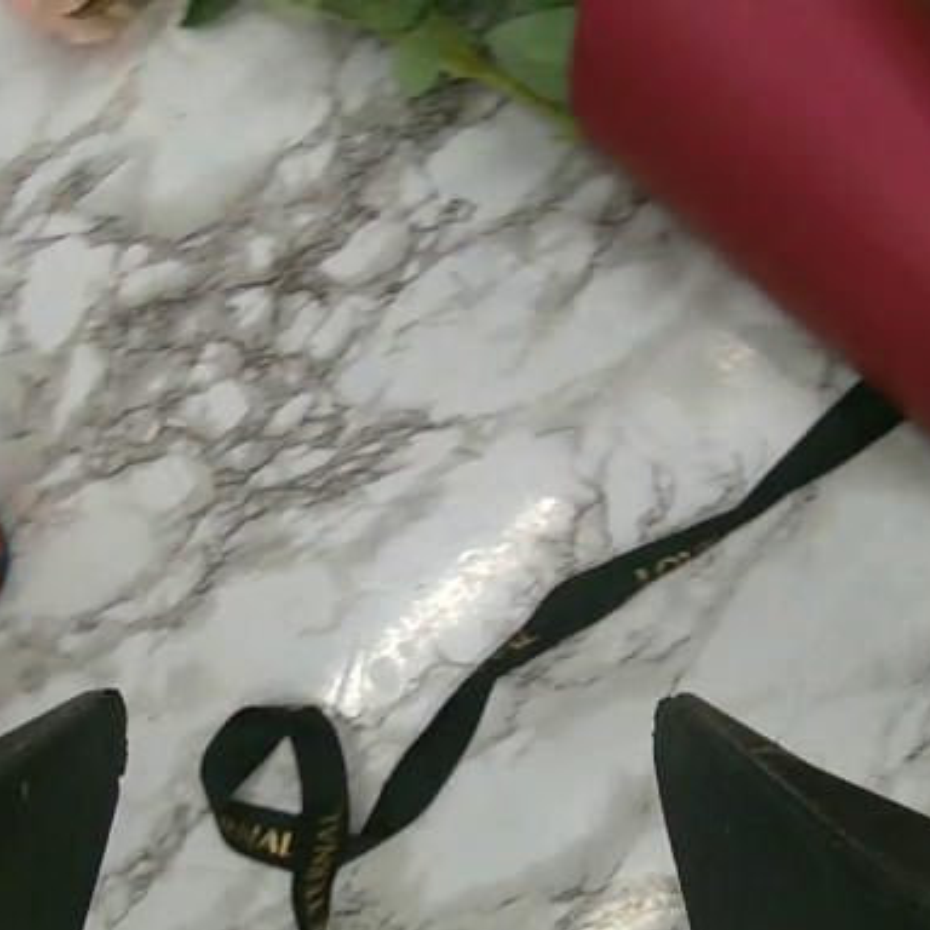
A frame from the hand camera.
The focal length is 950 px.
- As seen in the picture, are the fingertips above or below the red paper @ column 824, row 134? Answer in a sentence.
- The fingertips appear below the red paper @ column 824, row 134 in the picture.
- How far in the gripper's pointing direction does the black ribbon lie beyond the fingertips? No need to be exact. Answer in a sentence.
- The axial distance from the jaws to the black ribbon is 0.09m.
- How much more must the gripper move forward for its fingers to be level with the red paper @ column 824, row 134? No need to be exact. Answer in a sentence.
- Measured along the approach axis, the fingertips are short of the red paper @ column 824, row 134 by 0.22m.
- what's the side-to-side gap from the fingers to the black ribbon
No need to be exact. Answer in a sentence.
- I need to move sideways to line up with the black ribbon, and the move is 0.04m to the left.
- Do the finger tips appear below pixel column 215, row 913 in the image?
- No.
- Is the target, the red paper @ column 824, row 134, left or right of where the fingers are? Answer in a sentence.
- To bring the tool in line with the red paper @ column 824, row 134, nudge it right.
